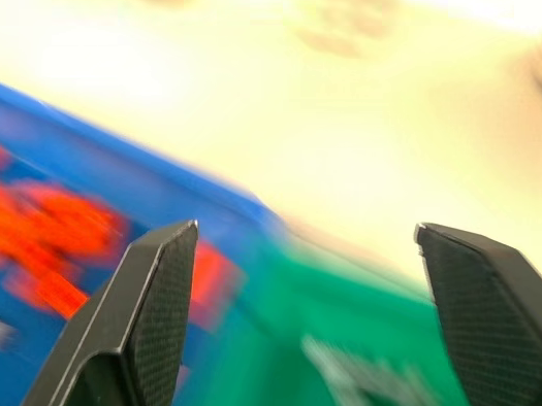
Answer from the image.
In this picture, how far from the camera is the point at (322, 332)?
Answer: Its depth is about 198 millimetres.
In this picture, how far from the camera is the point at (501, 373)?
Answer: Its depth is about 68 millimetres.
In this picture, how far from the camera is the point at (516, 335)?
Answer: Its depth is about 64 millimetres.
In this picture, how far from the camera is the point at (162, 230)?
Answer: Its depth is about 87 millimetres.
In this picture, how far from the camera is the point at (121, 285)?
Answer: Its depth is about 65 millimetres.
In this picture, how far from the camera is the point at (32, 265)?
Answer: Its depth is about 219 millimetres.
